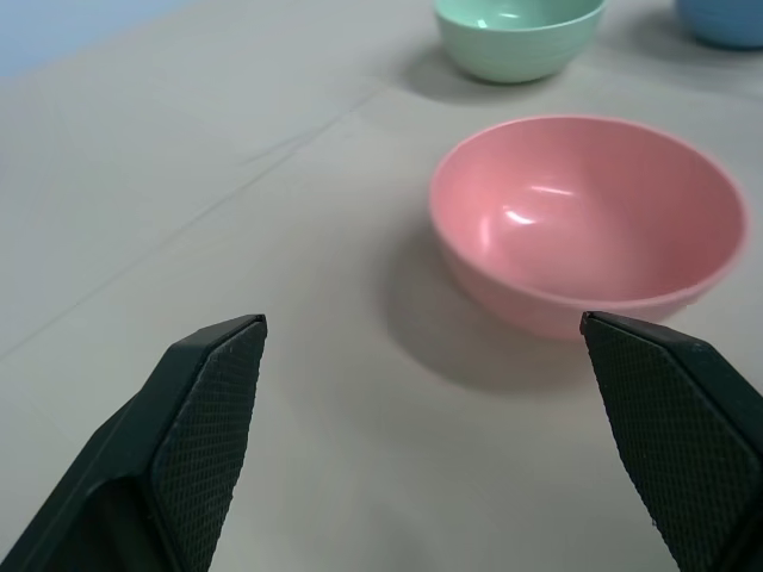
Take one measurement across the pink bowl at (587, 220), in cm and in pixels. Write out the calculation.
Actual size ≈ 13.0 cm
Edges: (445, 253), (735, 186)
Apparent size = √((735 − 445)² + (253 − 186)²) = 298 px
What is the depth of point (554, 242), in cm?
25.2
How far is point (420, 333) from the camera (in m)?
0.231
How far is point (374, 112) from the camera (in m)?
0.371
